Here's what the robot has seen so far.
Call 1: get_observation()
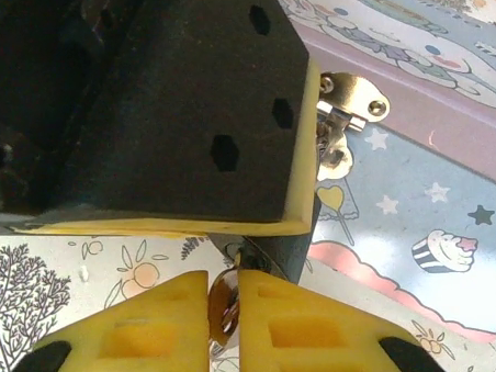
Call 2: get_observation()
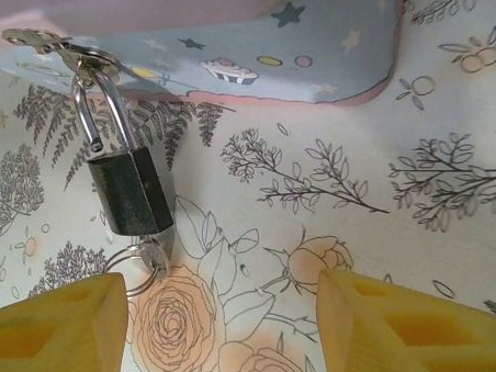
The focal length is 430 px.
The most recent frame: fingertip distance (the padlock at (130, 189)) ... 2.2 inches
